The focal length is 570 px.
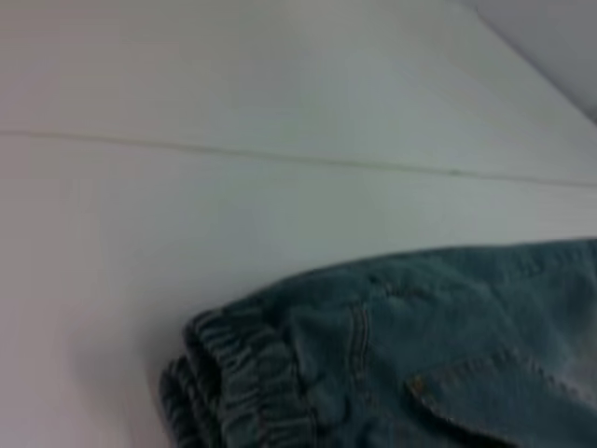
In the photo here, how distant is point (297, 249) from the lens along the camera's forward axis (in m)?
0.375

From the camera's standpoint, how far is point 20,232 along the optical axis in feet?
0.955

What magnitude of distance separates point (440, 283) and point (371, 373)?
0.351 feet

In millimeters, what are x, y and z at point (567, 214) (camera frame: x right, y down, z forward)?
(297, -13, 618)

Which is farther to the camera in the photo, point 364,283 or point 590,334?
point 590,334

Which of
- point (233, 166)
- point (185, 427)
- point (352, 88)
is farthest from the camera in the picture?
point (352, 88)

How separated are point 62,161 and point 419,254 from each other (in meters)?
0.243

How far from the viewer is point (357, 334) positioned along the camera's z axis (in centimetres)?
31.4

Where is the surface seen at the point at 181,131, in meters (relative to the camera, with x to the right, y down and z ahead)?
(-0.081, -0.070, 0.415)

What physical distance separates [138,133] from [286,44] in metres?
0.278

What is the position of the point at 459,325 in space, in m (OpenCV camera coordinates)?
(0.107, 0.063, 0.365)

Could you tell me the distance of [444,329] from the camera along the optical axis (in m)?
0.356

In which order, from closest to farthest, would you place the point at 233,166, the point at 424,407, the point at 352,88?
1. the point at 424,407
2. the point at 233,166
3. the point at 352,88

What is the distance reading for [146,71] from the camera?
1.486 feet

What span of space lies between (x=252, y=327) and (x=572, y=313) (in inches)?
11.69

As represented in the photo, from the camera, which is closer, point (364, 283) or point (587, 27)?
point (364, 283)

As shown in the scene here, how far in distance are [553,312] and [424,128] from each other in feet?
0.839

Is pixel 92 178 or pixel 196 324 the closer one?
pixel 196 324

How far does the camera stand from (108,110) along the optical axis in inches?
15.57

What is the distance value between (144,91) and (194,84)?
0.173ft

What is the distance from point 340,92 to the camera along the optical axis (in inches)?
23.13

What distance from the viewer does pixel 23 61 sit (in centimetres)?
39.4

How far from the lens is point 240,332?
0.887 feet
